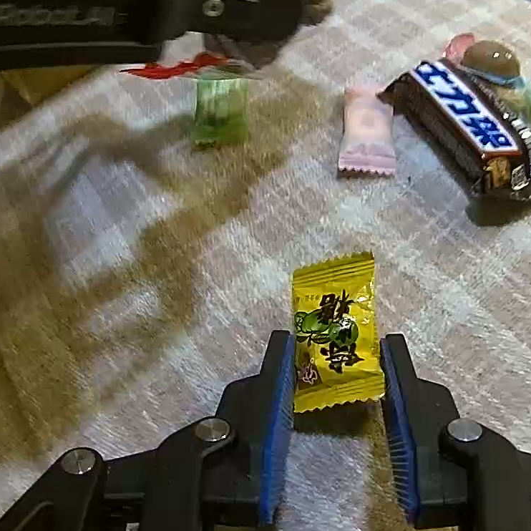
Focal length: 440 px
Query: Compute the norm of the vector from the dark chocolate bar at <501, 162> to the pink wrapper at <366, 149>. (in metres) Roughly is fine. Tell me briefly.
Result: Around 0.05 m, point to point.
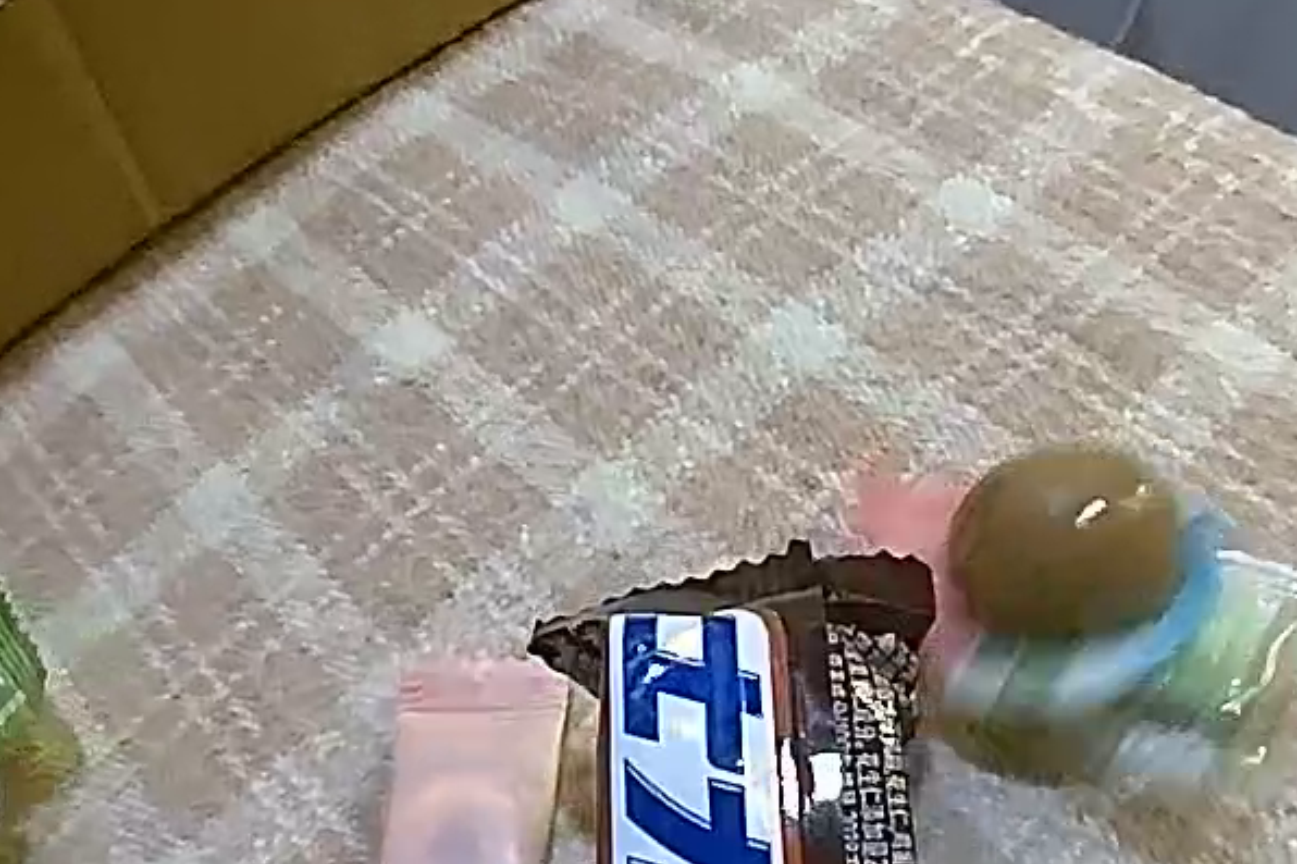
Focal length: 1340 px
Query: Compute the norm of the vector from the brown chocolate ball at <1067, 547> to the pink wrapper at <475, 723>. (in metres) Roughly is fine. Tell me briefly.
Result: Around 0.07 m, point to point.
